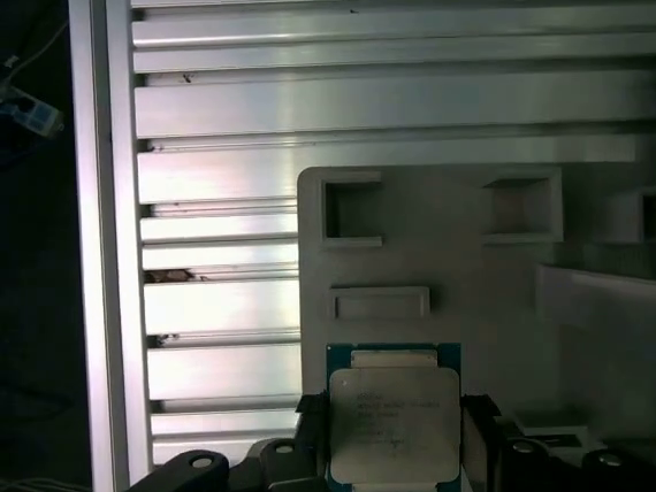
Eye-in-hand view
Can u tell how long the low bar is
No need to be exact. Answer in a sentence.
Answer: The real-world length of the low bar comes to approximately 5 cm.
Is it the low bar or the cpu that's closer to the camera? Answer in a sentence.
Answer: Weighing the low bar against the cpu for camera distance, the nearer is the cpu.
Is the low bar's width under 0.7 cm? Reply YES or NO.
Answer: NO
